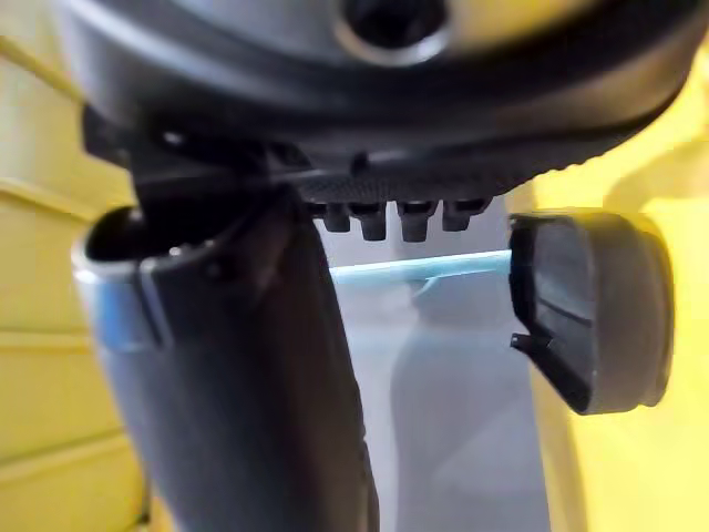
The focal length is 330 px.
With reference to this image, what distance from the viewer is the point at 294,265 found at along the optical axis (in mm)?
63

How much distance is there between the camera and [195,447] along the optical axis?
55 mm

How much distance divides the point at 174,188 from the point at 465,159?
56 millimetres

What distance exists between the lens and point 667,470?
0.165 meters

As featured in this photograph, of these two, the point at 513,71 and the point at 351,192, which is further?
the point at 351,192

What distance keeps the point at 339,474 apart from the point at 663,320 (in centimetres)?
17.1

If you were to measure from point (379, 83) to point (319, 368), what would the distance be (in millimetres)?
51

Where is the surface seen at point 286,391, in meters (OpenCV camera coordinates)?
(-0.013, 0.020, 0.057)

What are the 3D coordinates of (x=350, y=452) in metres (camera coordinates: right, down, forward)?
(-0.002, 0.039, 0.073)

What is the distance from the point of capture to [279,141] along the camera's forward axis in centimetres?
6.1

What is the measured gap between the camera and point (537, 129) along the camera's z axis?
2.37 inches

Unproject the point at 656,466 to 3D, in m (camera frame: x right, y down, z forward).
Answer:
(0.157, 0.103, 0.175)

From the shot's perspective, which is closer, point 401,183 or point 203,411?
point 203,411

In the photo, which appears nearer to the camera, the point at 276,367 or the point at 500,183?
the point at 276,367

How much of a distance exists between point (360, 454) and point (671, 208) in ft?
0.576

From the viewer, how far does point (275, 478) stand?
0.061 metres

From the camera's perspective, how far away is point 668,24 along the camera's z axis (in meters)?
0.049

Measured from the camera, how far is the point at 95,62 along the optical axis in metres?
0.050

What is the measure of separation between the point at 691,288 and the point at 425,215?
12.3 centimetres

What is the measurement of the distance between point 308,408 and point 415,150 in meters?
0.052

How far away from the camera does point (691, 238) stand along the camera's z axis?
14.2 centimetres
